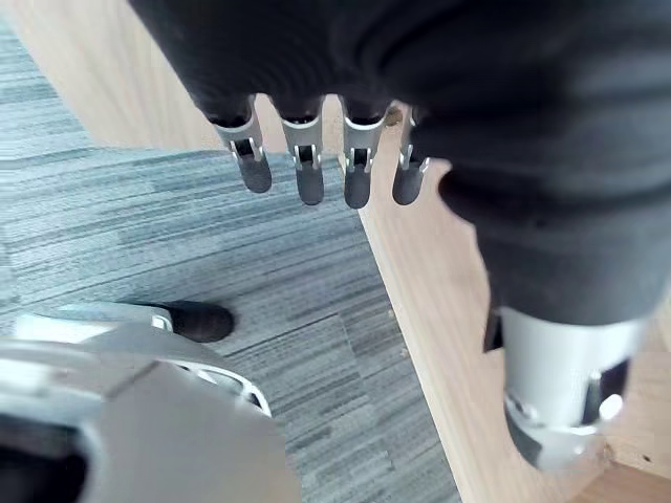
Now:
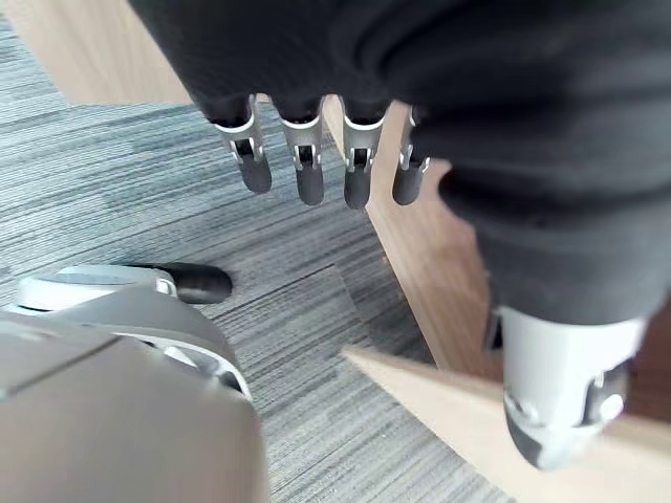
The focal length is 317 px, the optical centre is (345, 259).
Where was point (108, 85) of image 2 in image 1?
[136, 132]
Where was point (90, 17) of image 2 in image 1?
[123, 76]
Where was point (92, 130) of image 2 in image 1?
[118, 168]
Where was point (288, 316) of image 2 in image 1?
[286, 366]
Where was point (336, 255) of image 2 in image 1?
[340, 304]
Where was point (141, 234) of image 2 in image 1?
[150, 271]
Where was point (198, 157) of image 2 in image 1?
[216, 200]
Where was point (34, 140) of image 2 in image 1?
[60, 174]
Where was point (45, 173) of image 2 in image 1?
[67, 206]
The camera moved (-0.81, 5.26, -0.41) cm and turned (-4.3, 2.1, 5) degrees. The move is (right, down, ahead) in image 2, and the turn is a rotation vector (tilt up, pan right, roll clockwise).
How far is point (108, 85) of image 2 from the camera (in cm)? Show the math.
In image 1: (136, 132)
Lens distortion: small
Corrected for the turn = (136, 132) rotated by (4.3, -2.1, -5) degrees = (100, 120)
Parallax in y = 120 - 85 = 35 px
Pixels from centre = 120 - 259 = -139 px
Depth = (focal length * move down - pixels from centre * move ahead) / parallax = (317 * 5.26 - (-139) * (-0.41)) / 35 = (1667.42 - 56.99) / 35 = 1610.43 / 35 = 46.0 cm
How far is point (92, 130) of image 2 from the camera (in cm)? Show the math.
In image 1: (118, 168)
Lens distortion: small
Corrected for the turn = (118, 168) rotated by (4.3, -2.1, -5) degrees = (86, 161)
Parallax in y = 161 - 130 = 31 px
Pixels from centre = 161 - 259 = -98 px
Depth = (focal length * move down - pixels from centre * move ahead) / parallax = (317 * 5.26 - (-98) * (-0.41)) / 31 = (1667.42 - 40.18) / 31 = 1627.24 / 31 = 52.5 cm
